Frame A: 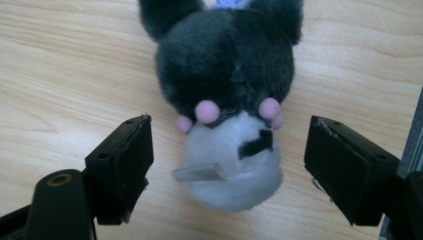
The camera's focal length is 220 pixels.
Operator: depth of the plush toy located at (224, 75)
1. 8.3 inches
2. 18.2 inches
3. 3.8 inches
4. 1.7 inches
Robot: 3.
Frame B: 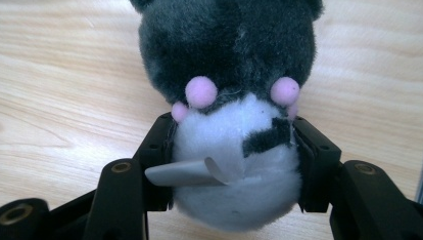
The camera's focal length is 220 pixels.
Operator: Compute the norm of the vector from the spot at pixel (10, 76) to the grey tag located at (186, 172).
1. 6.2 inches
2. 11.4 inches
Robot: 1.
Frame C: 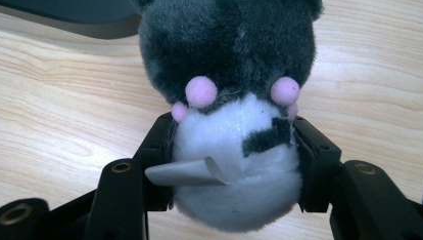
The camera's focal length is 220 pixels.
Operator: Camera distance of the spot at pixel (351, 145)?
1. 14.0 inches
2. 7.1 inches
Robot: 2.
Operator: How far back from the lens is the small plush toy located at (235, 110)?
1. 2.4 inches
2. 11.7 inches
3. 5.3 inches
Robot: 1.
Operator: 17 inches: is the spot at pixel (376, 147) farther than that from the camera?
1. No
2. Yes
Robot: 1.
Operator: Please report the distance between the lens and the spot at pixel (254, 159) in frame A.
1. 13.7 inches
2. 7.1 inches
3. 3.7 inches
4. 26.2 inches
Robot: 3.
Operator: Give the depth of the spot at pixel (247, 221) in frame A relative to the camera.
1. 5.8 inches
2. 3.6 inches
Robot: 1.
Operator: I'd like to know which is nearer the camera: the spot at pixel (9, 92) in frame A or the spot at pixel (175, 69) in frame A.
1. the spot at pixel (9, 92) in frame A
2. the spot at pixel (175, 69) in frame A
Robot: 2.
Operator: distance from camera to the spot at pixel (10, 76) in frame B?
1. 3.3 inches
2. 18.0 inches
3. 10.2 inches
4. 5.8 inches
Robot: 4.
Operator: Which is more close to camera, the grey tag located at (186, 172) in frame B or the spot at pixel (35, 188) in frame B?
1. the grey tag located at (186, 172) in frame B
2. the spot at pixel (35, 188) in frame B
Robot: 1.
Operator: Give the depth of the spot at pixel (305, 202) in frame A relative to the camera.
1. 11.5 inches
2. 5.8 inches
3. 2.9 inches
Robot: 2.
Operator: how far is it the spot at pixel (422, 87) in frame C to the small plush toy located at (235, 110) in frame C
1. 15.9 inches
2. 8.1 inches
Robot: 2.
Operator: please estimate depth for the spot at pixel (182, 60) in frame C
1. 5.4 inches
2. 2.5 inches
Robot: 2.
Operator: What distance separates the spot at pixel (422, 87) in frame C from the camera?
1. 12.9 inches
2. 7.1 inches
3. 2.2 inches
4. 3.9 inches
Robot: 2.
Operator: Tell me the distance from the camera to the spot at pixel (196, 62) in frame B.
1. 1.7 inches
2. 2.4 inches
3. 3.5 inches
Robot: 2.
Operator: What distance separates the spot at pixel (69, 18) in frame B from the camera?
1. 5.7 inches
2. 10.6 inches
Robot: 1.
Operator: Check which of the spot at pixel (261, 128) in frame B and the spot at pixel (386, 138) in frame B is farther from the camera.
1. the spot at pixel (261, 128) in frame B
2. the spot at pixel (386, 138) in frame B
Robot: 2.
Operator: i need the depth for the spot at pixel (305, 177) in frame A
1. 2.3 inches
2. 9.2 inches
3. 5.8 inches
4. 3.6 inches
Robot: 3.
